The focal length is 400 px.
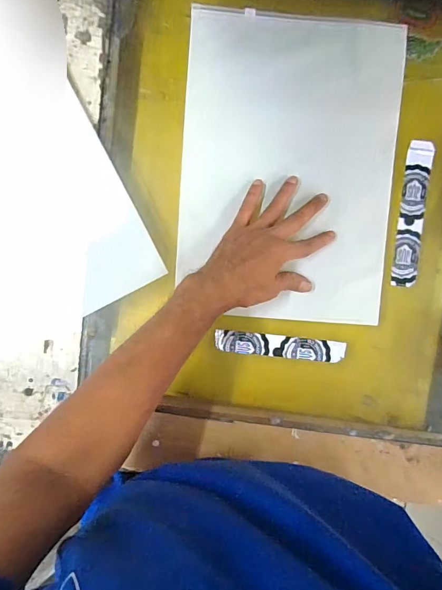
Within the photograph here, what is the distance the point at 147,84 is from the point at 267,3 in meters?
0.168

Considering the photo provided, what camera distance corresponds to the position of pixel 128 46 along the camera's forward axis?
48.9 centimetres

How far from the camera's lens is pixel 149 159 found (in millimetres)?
518

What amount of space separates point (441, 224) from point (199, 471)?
1.402ft

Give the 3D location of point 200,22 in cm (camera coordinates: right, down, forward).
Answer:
(-2.3, -30.4, 47.4)

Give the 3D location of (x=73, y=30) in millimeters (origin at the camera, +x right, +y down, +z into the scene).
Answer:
(-168, -300, 483)

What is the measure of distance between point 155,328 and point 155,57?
1.167 feet

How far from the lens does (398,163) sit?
1.590ft

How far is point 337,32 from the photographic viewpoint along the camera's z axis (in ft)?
1.529

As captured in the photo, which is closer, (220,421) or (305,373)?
(220,421)

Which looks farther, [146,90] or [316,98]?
[146,90]

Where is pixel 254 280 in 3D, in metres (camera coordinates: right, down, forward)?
(0.035, -0.014, 0.423)

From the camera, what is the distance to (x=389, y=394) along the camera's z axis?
1.659ft

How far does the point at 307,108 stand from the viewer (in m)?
0.479

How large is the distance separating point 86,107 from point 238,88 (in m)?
0.178

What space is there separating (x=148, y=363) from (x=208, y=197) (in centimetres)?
22.1

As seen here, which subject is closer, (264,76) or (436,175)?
(264,76)

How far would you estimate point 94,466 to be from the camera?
1.050 ft

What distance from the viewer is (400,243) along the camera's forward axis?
19.16 inches

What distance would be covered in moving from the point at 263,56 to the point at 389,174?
197 mm

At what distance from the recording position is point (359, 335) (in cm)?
52.2
